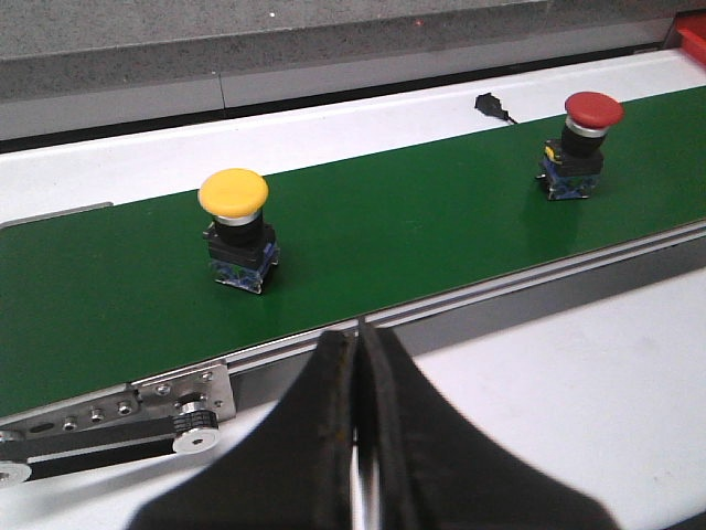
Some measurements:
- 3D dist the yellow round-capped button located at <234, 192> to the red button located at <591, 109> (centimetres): 24.1
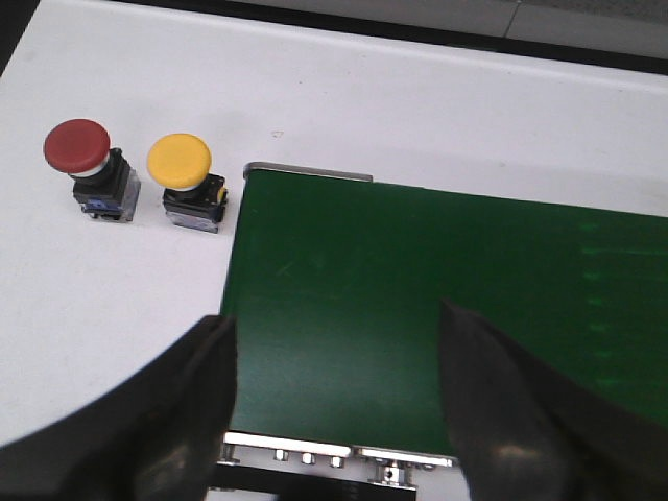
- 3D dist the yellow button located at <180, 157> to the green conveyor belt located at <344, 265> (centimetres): 12.2
